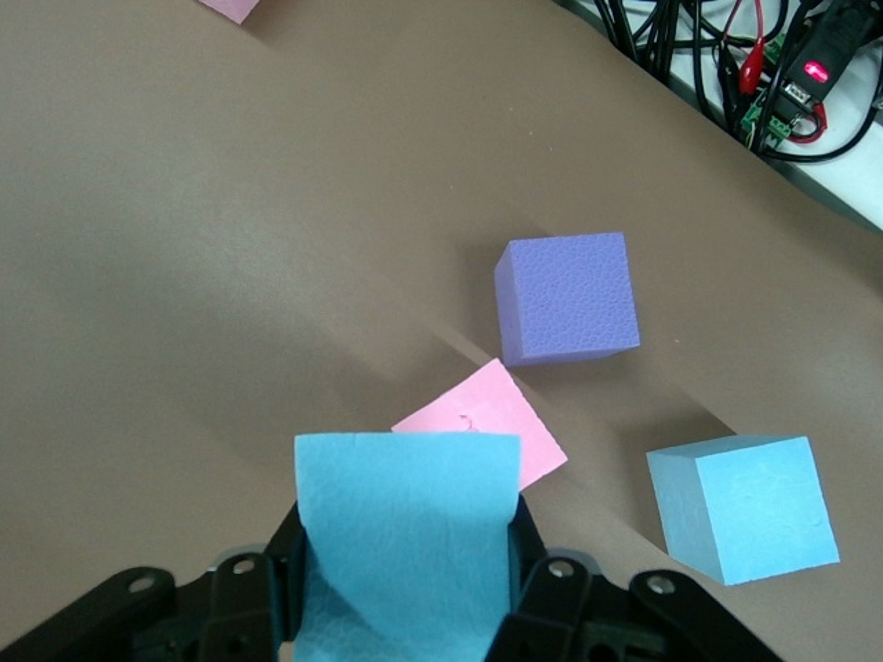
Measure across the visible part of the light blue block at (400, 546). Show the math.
Actual span ≈ 5.0 cm
Opposite edges: (307, 546), (509, 547)
Span in the image = sqrt((509 - 307)^2 + (547 - 546)^2) = 202 px
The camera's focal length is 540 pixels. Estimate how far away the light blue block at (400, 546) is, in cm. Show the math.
Depth = focal length * actual span / span in the image = 540 * 5.0 / 202 = 13.4 cm
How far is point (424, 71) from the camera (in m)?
0.350
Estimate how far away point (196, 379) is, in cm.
31.3
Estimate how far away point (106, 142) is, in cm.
33.4
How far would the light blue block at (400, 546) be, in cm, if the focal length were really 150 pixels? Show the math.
Depth = focal length * actual span / span in the image = 150 * 5.0 / 202 = 3.7 cm
